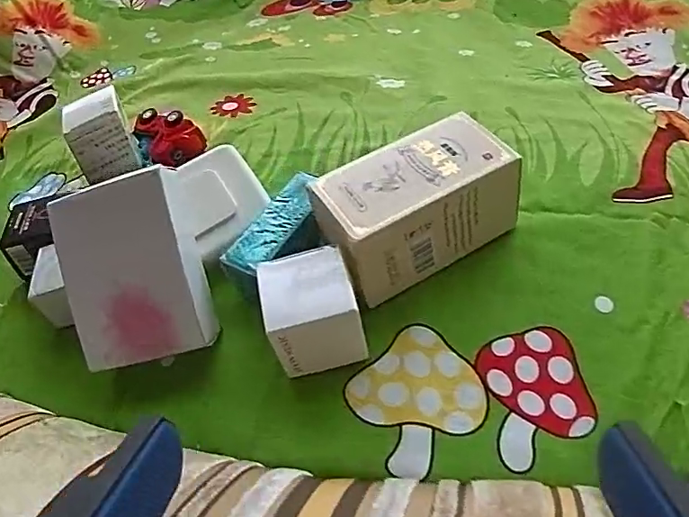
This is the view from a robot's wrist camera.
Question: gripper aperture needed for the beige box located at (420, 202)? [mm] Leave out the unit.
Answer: 68

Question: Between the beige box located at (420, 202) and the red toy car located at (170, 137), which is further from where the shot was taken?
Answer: red toy car

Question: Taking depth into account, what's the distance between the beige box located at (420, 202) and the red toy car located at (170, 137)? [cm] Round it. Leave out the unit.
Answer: 20

